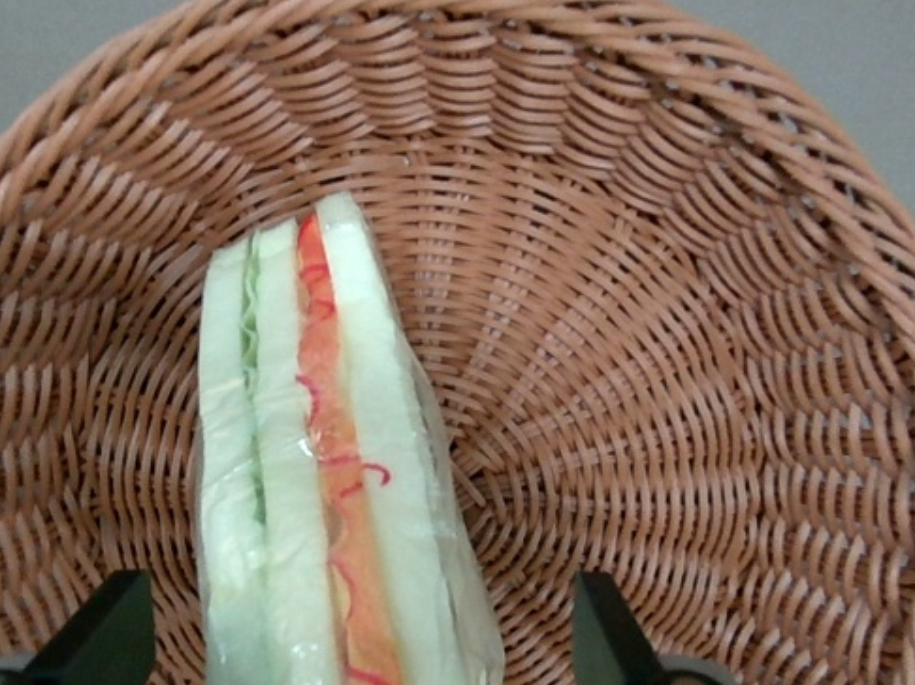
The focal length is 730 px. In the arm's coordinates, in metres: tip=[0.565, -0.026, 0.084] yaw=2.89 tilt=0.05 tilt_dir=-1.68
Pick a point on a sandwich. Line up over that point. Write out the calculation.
Sandwich: at (334, 512)
Spot straight below the gripper: (368, 586)
Error right in the image ≈ -0.005 m
Error up in the image ≈ 0.021 m
Image right, in the arm's axes = (cos(yaw), sin(yaw)) = (cos(2.89), sin(2.89)) = (-0.969, 0.249)
Image up, in the arm's axes = (-sin(yaw), cos(yaw)) = (-0.249, -0.969)
Move = error right · image right + error up · image up = -0.005 · (-0.969, 0.249) + 0.021 · (-0.249, -0.969) = (0.000, -0.022) m
Goal = tip + move = (0.565, -0.026) + (0.000, -0.022) = (0.565, -0.048) m
Distance to move = √(0.000² + (-0.022)²) = 0.022 m
Lined up before moving (within 0.02 m)? 0.022 ≥ 0.02, so no
